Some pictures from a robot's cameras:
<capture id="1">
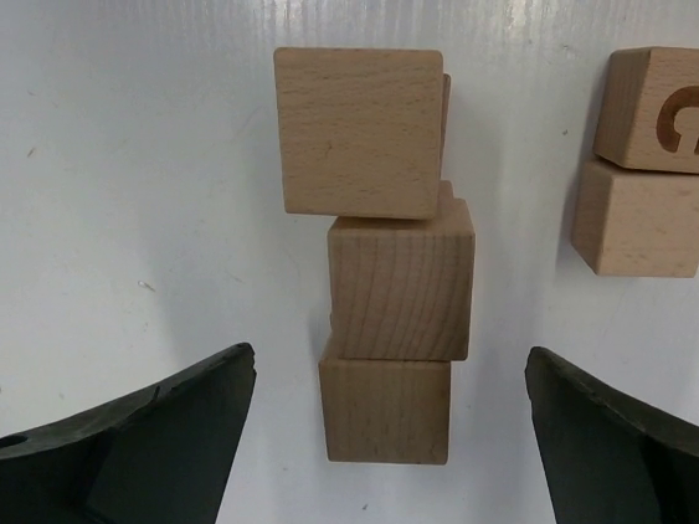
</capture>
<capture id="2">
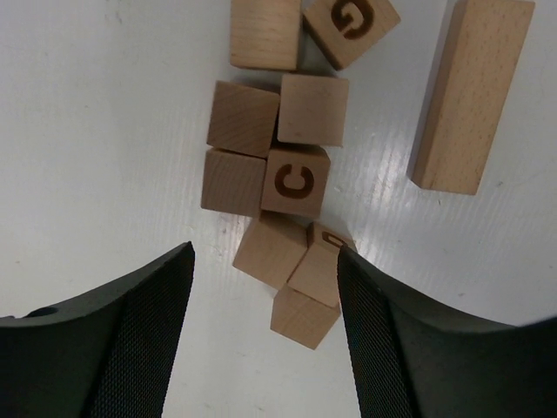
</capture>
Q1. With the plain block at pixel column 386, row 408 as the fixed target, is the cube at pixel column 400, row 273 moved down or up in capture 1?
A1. down

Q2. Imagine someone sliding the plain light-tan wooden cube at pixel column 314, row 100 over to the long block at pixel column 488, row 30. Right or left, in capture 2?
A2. right

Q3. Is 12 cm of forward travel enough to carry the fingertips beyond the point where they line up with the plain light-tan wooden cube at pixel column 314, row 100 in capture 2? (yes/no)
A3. yes

